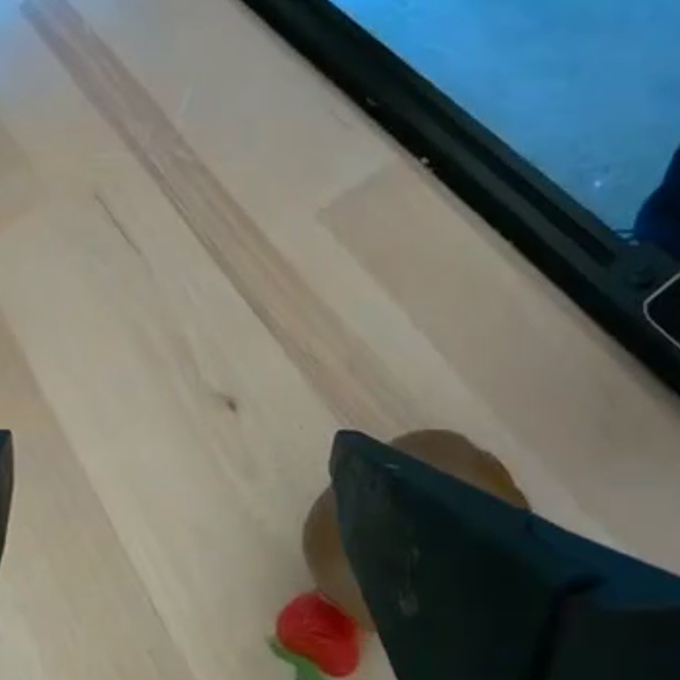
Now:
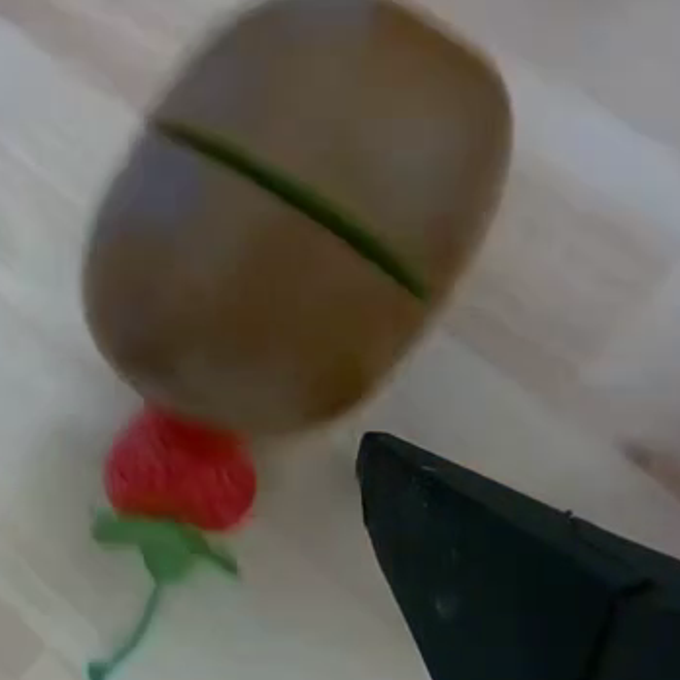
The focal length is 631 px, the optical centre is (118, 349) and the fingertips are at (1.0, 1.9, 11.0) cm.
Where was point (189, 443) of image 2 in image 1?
[330, 618]
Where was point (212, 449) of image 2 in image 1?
[342, 626]
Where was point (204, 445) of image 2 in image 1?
[338, 622]
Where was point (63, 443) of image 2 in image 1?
[258, 594]
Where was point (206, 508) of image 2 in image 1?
[334, 660]
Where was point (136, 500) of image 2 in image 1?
[292, 641]
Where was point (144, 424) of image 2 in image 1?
[309, 598]
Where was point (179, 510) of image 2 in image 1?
[314, 655]
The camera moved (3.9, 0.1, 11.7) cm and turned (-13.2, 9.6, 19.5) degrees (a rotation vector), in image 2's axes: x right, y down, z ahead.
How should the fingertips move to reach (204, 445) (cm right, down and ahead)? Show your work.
Same point in image 1: (338, 622)
Lens distortion: too large to triangulate
Estimated depth ~ 10.9 cm
Right of the camera = (x - centre x) * depth / focal length = (204 - 118) * 10.9 / 631 = 1.5 cm
Down from the camera = (y - centre y) * depth / focal length = (445 - 349) * 10.9 / 631 = 1.7 cm
From the fingertips = (right, down, depth) - fingertips = (1.5, 1.7, 10.9) - (1.0, 1.9, 11.0) = (0.5, -0.2, -0.1) cm
Between the fingers? yes
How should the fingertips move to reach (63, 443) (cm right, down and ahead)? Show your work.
Same point in image 1: (258, 594)
Lens distortion: small
With the camera's turn undone = (258, 594) rotated by (13.2, -9.6, -19.5) degrees = (191, 398)
Parallax in x = 191 - 63 = 128 px
Pixels from centre = 191 - 118 = 73 px
Depth = (focal length * move right - pixels from centre * move ahead) / parallax = (631 * 3.9 - 73 * 11.7) / 128 = (2460.9 - 854.1) / 128 = 1606.8 / 128 = 12.6 cm
Right of the camera = (x - centre x) * depth / focal length = (63 - 118) * 12.6 / 631 = -1.1 cm
Down from the camera = (y - centre y) * depth / focal length = (443 - 349) * 12.6 / 631 = 1.9 cm
From the fingertips = (right, down, depth) - fingertips = (-1.1, 1.9, 12.6) - (1.0, 1.9, 11.0) = (-2.1, 0.0, 1.6) cm
Between the fingers? no
